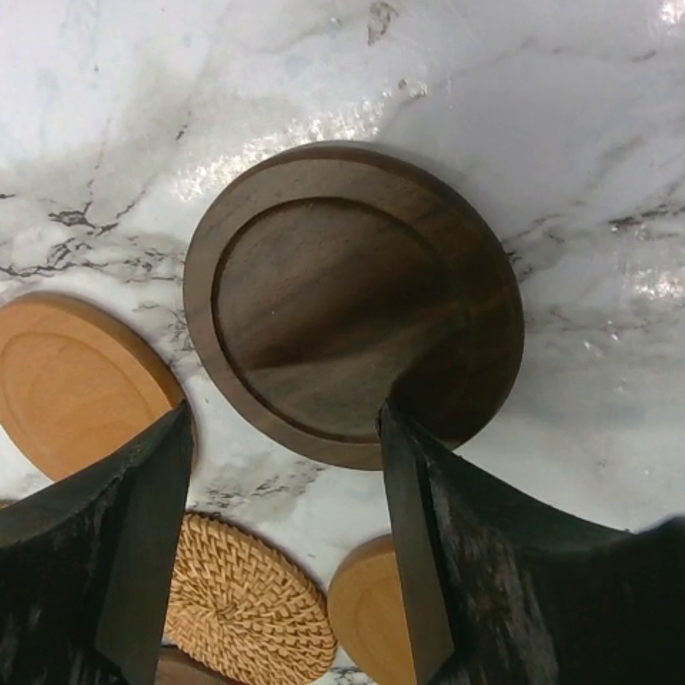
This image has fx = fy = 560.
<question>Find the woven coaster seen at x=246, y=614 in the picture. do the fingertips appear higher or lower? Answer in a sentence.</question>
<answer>In the picture, the fingertips appear higher than the woven coaster seen at x=246, y=614.</answer>
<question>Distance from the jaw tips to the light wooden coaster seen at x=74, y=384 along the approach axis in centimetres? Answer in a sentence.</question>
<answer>Depth-wise, along the approach, the light wooden coaster seen at x=74, y=384 lies in front of the fingers by 3.4 centimeters.</answer>
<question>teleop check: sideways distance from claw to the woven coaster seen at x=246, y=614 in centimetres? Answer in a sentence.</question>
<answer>To line the gripper up with the woven coaster seen at x=246, y=614, it needs to move 2.0 centimeters to the left.</answer>
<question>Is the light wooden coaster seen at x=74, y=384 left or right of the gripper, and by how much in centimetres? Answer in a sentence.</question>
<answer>Laterally, the light wooden coaster seen at x=74, y=384 lies away from the gripper tips by 7.5 centimeters to the left.</answer>
